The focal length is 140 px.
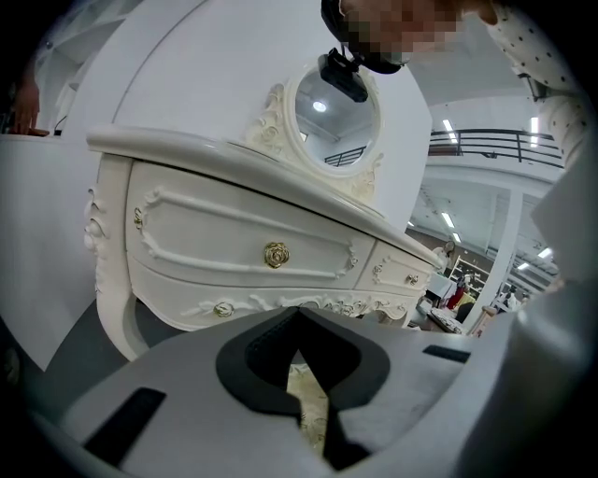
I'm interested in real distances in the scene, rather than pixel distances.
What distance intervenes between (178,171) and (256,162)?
7.5cm

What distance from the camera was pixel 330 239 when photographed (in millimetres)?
210

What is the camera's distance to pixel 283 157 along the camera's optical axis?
1.617 feet

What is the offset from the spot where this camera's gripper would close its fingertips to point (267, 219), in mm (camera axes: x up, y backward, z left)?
(75, -44, 42)

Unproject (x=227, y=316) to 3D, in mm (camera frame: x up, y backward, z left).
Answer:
(-106, -168, 96)

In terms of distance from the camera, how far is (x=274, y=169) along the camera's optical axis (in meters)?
0.12

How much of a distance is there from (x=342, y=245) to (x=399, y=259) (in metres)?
0.19

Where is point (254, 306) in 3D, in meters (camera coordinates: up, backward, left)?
(-0.098, -0.189, 0.063)

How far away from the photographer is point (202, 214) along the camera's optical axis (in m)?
0.12

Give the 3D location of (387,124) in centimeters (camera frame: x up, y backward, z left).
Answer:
(64.7, -58.7, -50.3)

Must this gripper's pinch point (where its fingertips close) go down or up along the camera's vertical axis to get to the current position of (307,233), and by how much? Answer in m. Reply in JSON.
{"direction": "up", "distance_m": 0.061}

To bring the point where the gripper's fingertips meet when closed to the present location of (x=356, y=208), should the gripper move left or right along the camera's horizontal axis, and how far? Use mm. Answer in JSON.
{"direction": "right", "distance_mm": 74}

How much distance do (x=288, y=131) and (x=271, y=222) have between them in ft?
1.62

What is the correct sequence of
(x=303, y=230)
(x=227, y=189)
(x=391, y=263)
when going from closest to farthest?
(x=227, y=189) → (x=303, y=230) → (x=391, y=263)

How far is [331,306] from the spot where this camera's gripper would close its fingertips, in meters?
0.18

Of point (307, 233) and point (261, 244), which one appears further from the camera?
point (307, 233)

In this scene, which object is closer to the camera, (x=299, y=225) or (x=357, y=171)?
(x=299, y=225)

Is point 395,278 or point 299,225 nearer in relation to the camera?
point 299,225

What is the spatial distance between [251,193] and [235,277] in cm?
10.1

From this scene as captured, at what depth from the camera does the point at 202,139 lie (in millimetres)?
94

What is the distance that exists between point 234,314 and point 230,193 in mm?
159

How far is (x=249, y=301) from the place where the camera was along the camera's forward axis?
18.3 cm

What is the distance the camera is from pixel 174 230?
116 millimetres

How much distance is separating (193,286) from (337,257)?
0.697ft

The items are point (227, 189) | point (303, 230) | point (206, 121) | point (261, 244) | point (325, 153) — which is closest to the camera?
point (227, 189)

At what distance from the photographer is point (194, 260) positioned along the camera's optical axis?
0.13m

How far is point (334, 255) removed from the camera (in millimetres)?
227
